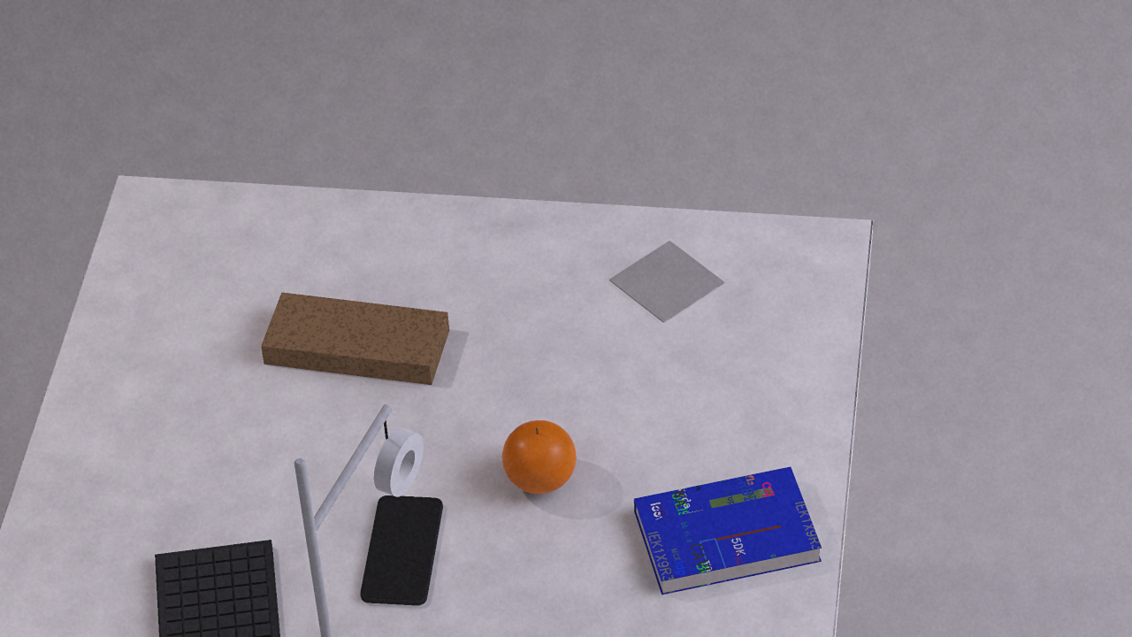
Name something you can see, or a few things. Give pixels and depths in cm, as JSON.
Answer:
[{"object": "box", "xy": [355, 338], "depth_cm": 373.5}, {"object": "book", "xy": [727, 530], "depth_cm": 351.5}]

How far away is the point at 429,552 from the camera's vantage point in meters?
3.53

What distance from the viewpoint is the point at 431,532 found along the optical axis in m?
3.55

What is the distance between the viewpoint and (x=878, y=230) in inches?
204.34

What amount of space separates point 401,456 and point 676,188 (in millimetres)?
2172

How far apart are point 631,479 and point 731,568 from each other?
0.19m

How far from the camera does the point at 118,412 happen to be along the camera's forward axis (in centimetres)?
371.2

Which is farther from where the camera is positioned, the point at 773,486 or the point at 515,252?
the point at 515,252

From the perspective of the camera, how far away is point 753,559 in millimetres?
3484

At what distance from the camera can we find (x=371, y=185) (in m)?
5.32

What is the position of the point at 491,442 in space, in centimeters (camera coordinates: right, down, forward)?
(-8.6, 14.2, 365.3)

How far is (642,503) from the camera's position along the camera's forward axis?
139.65 inches

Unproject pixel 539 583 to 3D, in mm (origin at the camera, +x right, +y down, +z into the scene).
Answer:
(-30, 291, 3504)

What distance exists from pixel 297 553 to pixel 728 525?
48.0 centimetres

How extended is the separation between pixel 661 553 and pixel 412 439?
433mm

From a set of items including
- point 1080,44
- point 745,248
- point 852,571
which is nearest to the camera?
point 745,248

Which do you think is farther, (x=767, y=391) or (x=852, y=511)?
(x=852, y=511)

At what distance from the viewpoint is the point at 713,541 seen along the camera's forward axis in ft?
11.50
